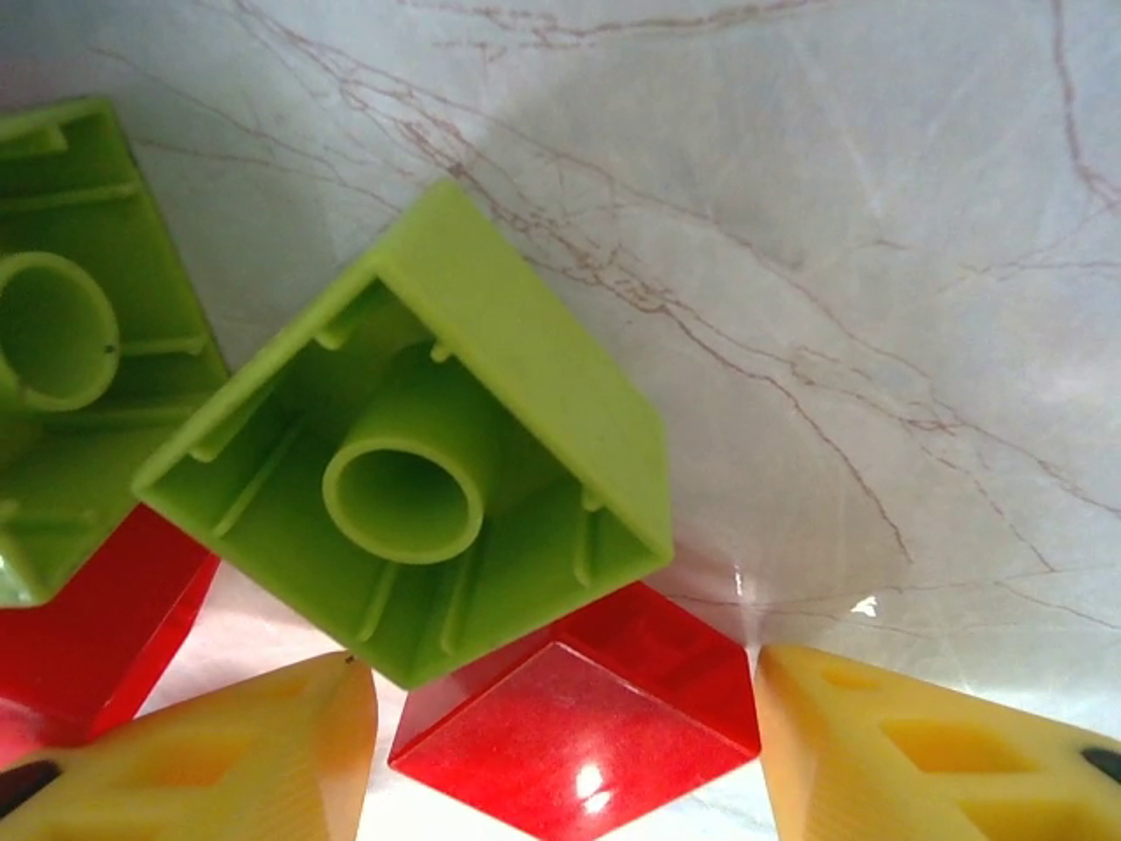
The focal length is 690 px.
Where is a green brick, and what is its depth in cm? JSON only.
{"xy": [430, 442], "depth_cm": 4.8}
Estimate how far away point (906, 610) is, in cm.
8.3
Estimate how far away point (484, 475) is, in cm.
5.2
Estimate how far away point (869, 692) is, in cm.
7.4
